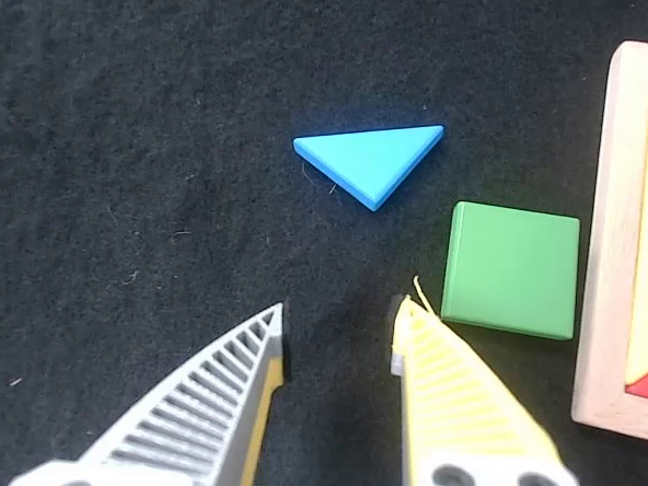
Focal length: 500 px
The blue triangle at pixel column 373, row 158 vs the point at column 586, row 419: how much deeper into the scene is the first? [centimeters]
approximately 2.2 centimetres

If I'm looking through this camera, how far away is the point at column 578, row 301? [centimeters]
approximately 14.8 centimetres

What's the straight distance from the blue triangle at pixel column 373, row 158 over to the point at column 276, row 174? [centimeters]
approximately 3.3 centimetres

nearer the camera? the point at column 345, row 393 or the point at column 136, row 95
the point at column 345, row 393

Estimate the camera's range to the point at column 276, row 174. [centimeters]
approximately 16.5 centimetres

In this picture, how far from the camera is the point at column 400, row 22? [centimeters]
approximately 17.6 centimetres

